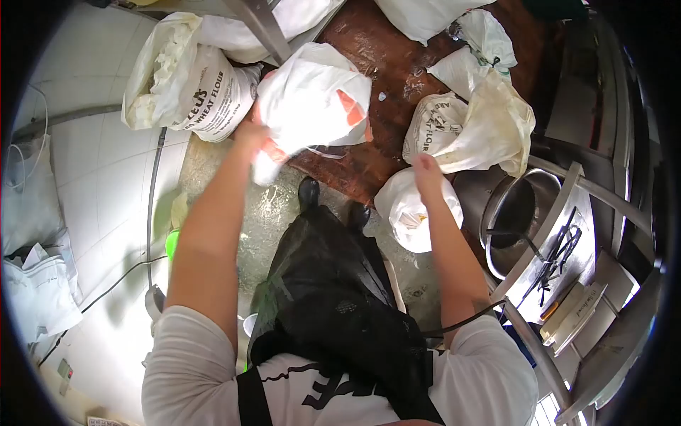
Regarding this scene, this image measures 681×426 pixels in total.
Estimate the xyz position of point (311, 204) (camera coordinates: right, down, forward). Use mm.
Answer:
(-120, -65, 1079)

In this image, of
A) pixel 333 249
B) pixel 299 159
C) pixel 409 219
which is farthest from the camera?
pixel 299 159

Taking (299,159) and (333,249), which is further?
(299,159)

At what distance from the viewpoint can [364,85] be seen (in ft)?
1.802

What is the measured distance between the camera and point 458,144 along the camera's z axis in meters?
0.578

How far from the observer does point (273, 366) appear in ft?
0.657

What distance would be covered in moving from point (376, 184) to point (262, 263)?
862 mm

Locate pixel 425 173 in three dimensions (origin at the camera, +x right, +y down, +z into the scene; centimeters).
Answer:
(21.9, -10.5, 49.6)

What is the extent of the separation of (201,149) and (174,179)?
0.243 meters

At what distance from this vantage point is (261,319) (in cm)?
45.2

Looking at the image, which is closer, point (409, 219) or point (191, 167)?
point (409, 219)

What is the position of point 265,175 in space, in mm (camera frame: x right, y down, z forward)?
(-172, -102, 515)

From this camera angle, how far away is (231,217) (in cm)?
30.1

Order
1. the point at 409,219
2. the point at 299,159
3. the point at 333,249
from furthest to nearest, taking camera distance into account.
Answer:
the point at 299,159, the point at 409,219, the point at 333,249

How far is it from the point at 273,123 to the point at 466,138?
0.564 meters

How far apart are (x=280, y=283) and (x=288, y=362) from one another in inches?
12.35

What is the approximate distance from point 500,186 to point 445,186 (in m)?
0.271

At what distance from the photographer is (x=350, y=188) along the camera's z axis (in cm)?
97.7

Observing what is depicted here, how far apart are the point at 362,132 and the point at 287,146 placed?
1.244 ft

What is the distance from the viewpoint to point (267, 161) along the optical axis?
50.5 cm

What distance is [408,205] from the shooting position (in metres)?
0.682

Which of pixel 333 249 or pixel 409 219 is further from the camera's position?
pixel 409 219

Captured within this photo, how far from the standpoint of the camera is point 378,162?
37.94 inches
